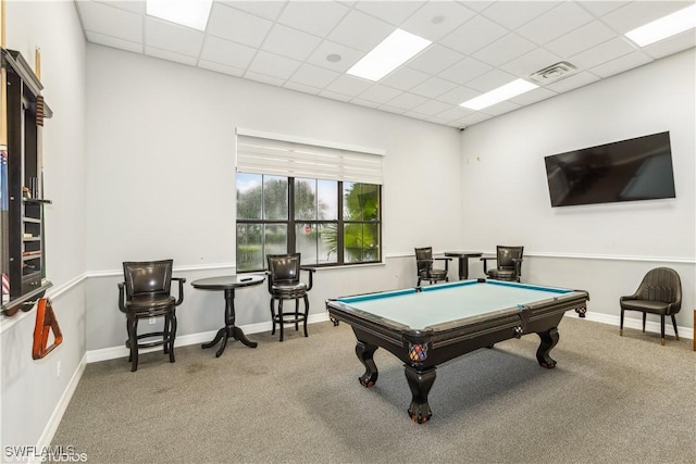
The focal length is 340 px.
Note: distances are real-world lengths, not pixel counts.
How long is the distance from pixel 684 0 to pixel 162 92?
550 cm

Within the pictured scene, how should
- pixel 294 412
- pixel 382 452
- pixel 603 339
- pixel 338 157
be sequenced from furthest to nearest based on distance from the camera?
pixel 338 157 → pixel 603 339 → pixel 294 412 → pixel 382 452

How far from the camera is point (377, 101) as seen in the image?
553 centimetres

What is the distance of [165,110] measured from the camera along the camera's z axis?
4145 mm

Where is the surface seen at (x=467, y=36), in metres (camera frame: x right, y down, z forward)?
(1.30, -2.14, 3.76)

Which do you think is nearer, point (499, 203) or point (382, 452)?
point (382, 452)

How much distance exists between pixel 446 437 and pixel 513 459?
397mm

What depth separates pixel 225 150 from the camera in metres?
4.52

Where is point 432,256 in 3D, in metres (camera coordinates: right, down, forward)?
(1.53, 0.45, 6.26)

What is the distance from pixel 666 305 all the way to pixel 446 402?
311cm

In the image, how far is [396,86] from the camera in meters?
4.98

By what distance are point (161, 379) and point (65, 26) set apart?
10.3ft

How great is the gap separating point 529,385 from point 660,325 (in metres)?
2.64

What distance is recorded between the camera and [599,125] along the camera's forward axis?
4961 mm

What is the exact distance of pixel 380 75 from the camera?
15.4ft

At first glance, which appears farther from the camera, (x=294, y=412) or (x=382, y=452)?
(x=294, y=412)

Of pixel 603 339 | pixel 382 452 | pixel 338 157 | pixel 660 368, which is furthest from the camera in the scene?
pixel 338 157

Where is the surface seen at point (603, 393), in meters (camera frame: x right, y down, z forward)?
(2.07, 1.31, 2.79)

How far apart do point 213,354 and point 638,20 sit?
5.71m

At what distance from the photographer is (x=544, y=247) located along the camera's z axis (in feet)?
18.6

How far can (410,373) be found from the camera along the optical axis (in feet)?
7.84

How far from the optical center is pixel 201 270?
4.31 metres

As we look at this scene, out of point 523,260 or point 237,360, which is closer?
point 237,360
